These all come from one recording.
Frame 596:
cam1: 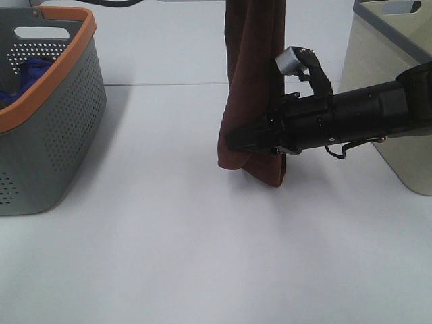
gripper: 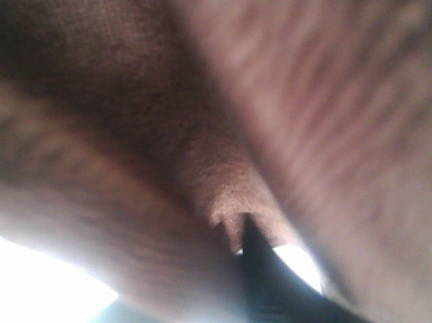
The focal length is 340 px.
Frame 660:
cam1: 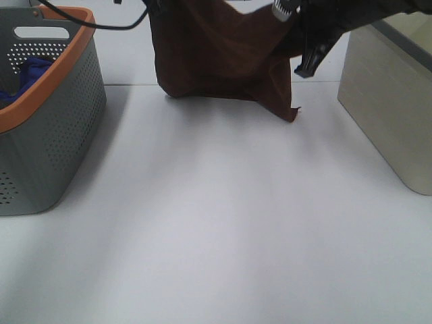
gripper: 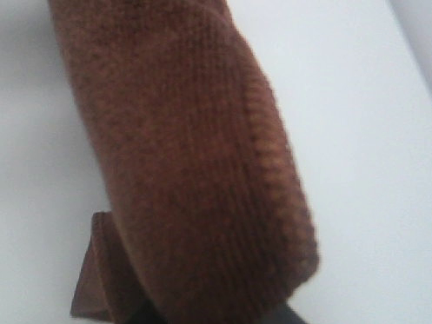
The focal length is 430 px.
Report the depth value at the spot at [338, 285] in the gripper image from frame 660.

14.9 in.

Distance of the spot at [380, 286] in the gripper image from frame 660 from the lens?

15.9 in.

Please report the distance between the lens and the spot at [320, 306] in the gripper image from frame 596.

2.6 in.

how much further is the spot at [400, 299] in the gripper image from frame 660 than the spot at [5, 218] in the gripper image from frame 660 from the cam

6.9 in.

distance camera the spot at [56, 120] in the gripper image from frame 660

10.6 in.

